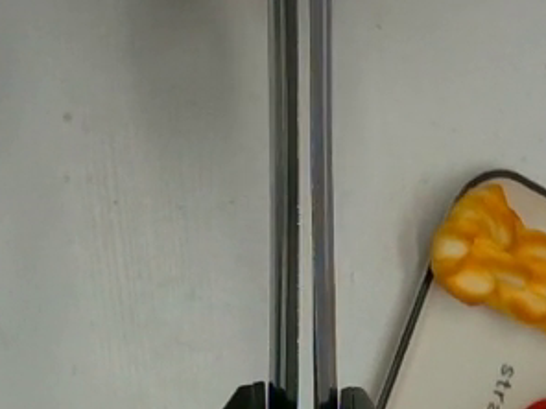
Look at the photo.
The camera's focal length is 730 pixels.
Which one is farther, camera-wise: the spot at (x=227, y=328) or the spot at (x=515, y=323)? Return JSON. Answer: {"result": "spot at (x=515, y=323)"}
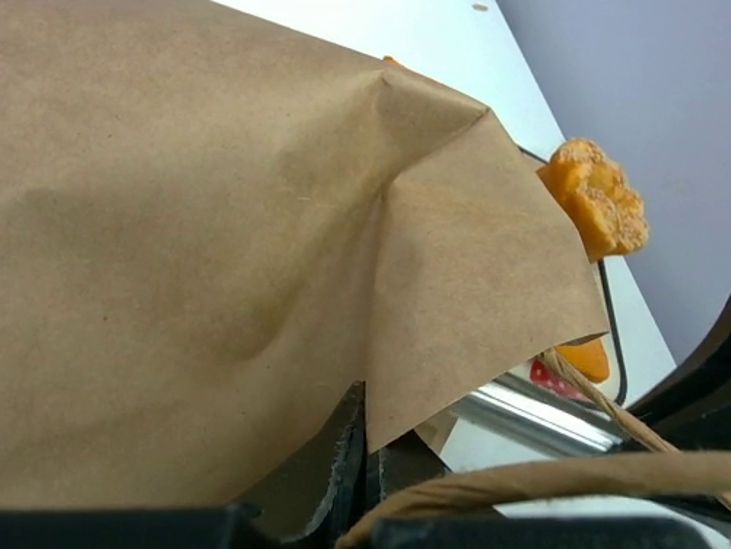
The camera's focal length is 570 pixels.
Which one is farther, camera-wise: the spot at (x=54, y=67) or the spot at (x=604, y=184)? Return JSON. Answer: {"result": "spot at (x=604, y=184)"}
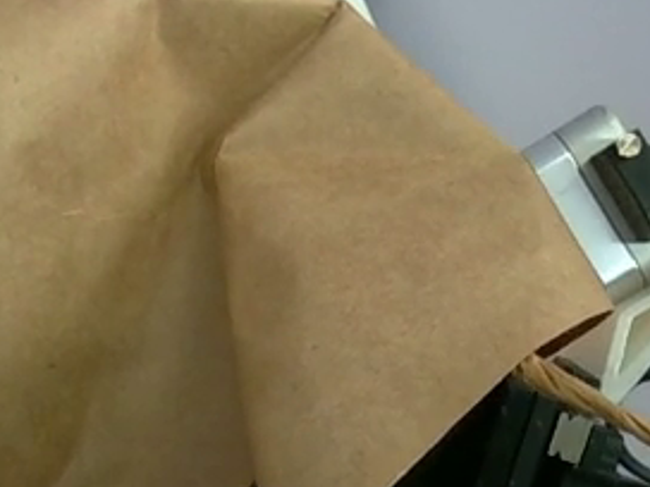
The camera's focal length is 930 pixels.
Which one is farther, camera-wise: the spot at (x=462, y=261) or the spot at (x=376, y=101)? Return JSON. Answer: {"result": "spot at (x=376, y=101)"}
